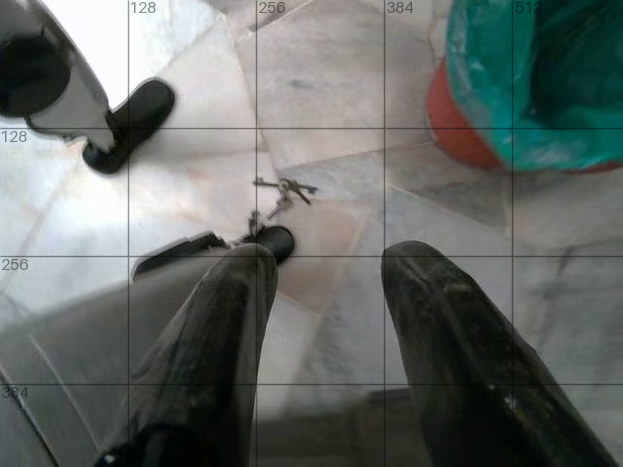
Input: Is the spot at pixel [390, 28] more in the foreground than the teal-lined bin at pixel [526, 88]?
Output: no
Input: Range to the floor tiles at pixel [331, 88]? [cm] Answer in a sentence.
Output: It's about 64.5 centimeters away.
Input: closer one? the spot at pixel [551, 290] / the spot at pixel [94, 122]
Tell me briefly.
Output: The spot at pixel [94, 122], it seems.
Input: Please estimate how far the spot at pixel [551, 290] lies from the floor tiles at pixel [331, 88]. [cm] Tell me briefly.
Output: 49.3 centimeters
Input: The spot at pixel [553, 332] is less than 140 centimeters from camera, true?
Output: yes
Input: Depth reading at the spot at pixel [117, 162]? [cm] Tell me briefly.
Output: 64.1 centimeters from the camera.
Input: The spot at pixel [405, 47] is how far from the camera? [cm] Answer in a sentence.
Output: The spot at pixel [405, 47] sits about 63.8 centimeters away.
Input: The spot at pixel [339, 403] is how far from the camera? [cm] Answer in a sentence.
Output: The camera is 65.4 centimeters from the spot at pixel [339, 403].
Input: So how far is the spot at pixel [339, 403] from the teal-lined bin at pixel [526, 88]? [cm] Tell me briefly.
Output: Roughly 53.7 centimeters.
